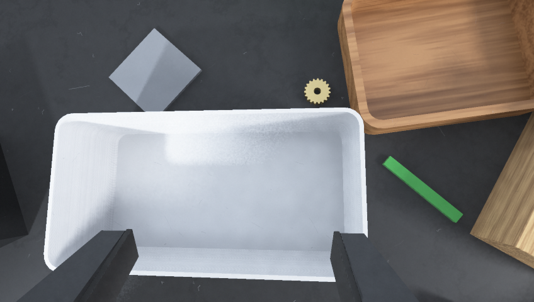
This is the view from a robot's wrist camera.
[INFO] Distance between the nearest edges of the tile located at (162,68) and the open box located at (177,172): 1.1 cm
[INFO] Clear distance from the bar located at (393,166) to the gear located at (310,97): 7.8 cm
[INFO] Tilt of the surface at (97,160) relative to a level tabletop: 90°
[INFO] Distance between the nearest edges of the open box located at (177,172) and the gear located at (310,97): 2.3 cm
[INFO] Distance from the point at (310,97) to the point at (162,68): 15.4 cm
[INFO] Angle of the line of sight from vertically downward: 9°
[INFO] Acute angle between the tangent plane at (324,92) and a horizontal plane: 0°
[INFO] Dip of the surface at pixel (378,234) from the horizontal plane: 0°
